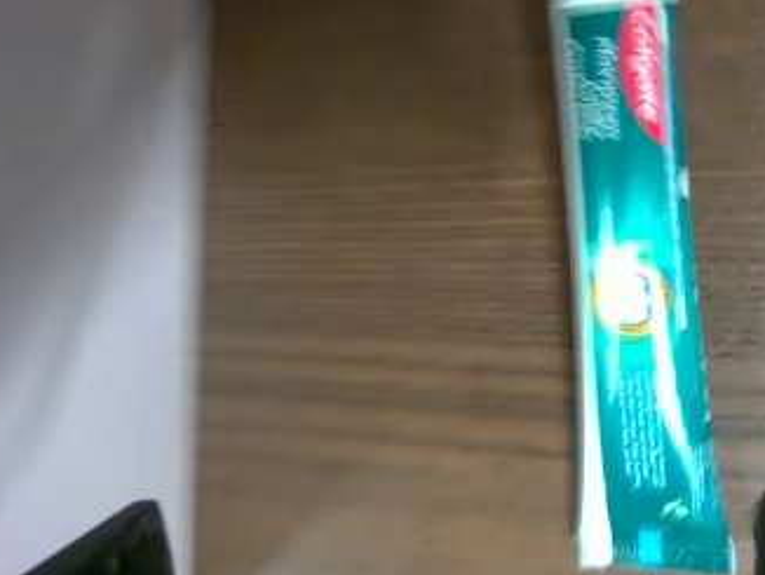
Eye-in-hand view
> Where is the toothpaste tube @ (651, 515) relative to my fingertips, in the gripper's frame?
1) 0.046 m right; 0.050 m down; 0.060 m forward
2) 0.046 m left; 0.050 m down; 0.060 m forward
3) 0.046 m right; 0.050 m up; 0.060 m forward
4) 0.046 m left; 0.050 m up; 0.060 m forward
1
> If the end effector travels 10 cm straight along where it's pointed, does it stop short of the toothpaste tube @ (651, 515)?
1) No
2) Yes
1
